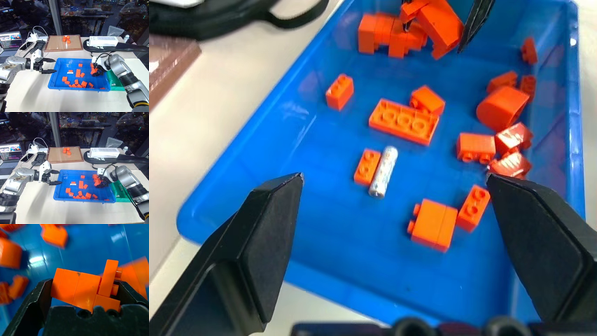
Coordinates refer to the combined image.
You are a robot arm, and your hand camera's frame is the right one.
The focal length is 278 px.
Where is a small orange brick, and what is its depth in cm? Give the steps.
Pixel: (368, 166)
Endpoints: (360, 184), (373, 150)
Apparent size = √((373 − 360)² + (184 − 150)²) = 36 px
Real size ≈ 3.0 cm
Depth = focal length × real size ÷ apparent size = 278 × 3.0 ÷ 36 = 23.2 cm
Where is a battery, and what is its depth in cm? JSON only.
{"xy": [383, 171], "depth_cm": 22.3}
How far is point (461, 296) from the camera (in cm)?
18.3
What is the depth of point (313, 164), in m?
0.24
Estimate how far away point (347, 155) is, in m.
0.24
